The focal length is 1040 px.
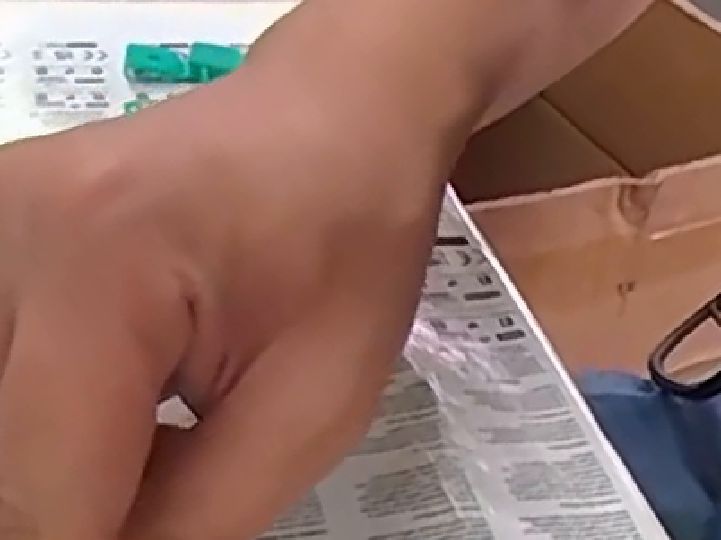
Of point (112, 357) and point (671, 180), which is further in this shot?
point (671, 180)

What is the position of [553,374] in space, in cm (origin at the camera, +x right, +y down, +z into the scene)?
(5.0, 2.7, 27.7)

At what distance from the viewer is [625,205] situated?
2.298ft

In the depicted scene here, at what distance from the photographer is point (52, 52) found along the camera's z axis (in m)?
0.376

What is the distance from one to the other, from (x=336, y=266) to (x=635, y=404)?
0.768 ft

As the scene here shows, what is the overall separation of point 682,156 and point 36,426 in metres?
0.618

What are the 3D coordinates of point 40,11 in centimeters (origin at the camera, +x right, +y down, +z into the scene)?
(-13.0, -10.5, 41.1)

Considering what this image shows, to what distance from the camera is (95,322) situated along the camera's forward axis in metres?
0.148

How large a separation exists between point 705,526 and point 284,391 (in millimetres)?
203

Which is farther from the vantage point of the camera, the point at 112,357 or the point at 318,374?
the point at 318,374

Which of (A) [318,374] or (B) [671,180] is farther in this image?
(B) [671,180]

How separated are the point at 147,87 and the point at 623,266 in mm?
455

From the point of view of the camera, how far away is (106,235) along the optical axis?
0.148 m

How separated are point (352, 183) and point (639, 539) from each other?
114 mm

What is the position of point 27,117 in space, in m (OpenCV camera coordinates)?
(-0.113, -0.052, 0.345)

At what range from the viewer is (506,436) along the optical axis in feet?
0.843

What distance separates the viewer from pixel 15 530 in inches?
5.76

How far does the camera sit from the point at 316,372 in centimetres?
17.3

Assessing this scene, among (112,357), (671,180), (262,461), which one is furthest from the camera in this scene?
(671,180)

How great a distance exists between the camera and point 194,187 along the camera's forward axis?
158 mm

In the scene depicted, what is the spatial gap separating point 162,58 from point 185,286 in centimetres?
24.1

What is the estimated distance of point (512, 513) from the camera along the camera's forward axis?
0.237 meters

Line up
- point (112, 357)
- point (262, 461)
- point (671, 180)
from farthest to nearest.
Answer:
point (671, 180)
point (262, 461)
point (112, 357)
